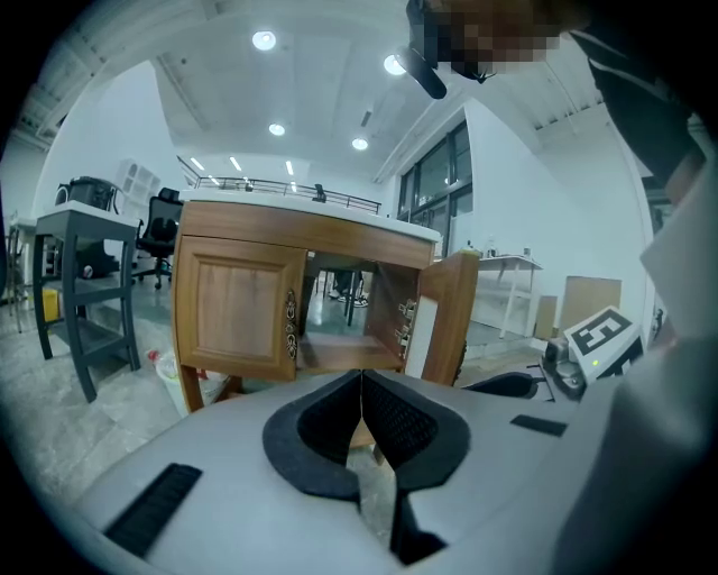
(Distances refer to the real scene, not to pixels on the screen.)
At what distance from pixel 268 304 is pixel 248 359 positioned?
0.125 meters

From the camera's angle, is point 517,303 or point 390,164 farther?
point 390,164

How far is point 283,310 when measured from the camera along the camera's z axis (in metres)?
0.306

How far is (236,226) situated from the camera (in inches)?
10.65

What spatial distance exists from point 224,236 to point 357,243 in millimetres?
260

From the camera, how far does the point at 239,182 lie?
433.6cm

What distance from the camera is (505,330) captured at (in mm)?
1232

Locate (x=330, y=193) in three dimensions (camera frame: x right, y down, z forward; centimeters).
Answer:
(-103.3, -323.4, 549.1)

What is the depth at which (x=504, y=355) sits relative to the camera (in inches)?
42.19

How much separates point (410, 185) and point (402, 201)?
1.969 ft

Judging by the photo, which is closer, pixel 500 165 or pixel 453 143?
pixel 500 165

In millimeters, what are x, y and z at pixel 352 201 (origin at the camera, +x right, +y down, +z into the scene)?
(-253, -3034, 5743)

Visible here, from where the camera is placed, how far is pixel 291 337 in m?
0.308

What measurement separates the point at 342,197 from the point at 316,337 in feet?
20.009

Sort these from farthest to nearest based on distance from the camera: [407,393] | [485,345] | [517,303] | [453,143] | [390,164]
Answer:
[390,164]
[453,143]
[517,303]
[485,345]
[407,393]

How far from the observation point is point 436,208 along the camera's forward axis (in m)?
3.728

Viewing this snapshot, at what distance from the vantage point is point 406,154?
4.393 m
